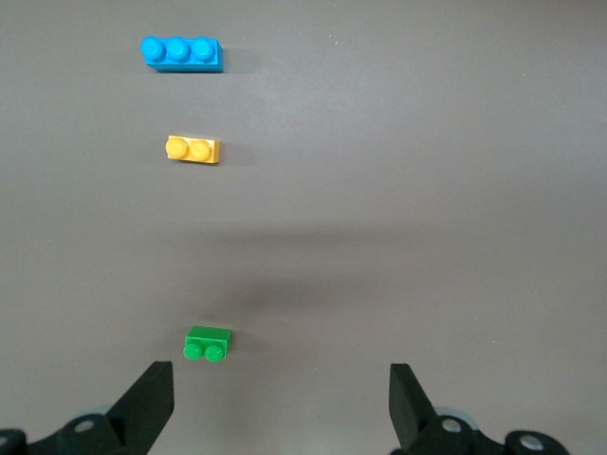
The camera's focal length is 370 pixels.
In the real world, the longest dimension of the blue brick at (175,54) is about 4 inches.
